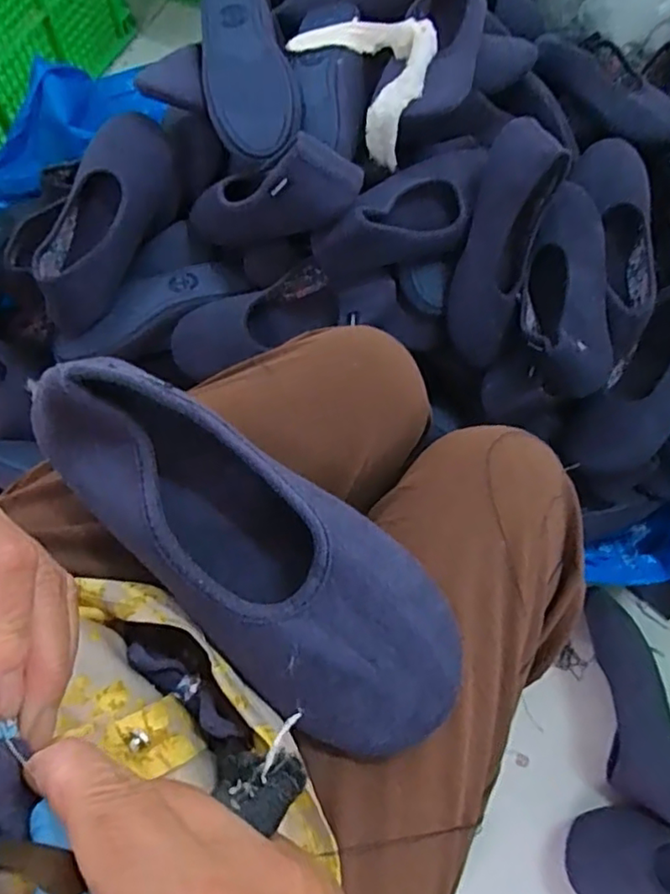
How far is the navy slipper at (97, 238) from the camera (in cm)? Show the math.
Edge pixels: (159, 124), (56, 331)
Physical span across the view ~ 26.5 cm
Apparent span = sqrt((159 - 56)**2 + (331 - 124)**2) = 231 px
Focal length ~ 620 px
Depth = focal length * physical span / apparent span = 620 * 26.5 / 231 = 71.1 cm
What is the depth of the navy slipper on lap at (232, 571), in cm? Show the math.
Edge pixels: (62, 363), (431, 733)
Physical span across the view ~ 25.1 cm
Apparent span = sqrt((431 - 62)**2 + (733 - 363)**2) = 523 px
Depth = focal length * physical span / apparent span = 620 * 25.1 / 523 = 29.8 cm
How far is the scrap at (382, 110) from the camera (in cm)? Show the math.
Edge pixels: (392, 22), (392, 172)
Physical span across the view ~ 16.7 cm
Apparent span = 172 - 22 = 150 px
Depth = focal length * physical span / apparent span = 620 * 16.7 / 150 = 69.0 cm
